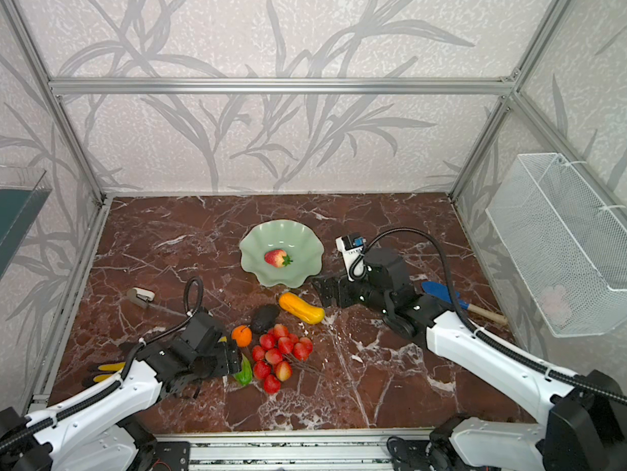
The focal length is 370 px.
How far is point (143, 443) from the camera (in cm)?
64.1
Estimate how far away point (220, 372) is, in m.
0.753
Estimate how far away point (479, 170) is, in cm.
116.3
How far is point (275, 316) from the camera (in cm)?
94.9
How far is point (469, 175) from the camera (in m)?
1.185
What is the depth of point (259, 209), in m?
1.204
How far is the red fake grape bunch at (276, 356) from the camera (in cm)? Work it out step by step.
Endpoints: (256, 378), (296, 333)
Real span ~ 13.3 cm
Apparent span = sqrt((296 - 256)**2 + (378 - 333)**2) = 60 px
Depth = focal length * real span / apparent span = 370 * 13.3 / 60 = 82.0 cm
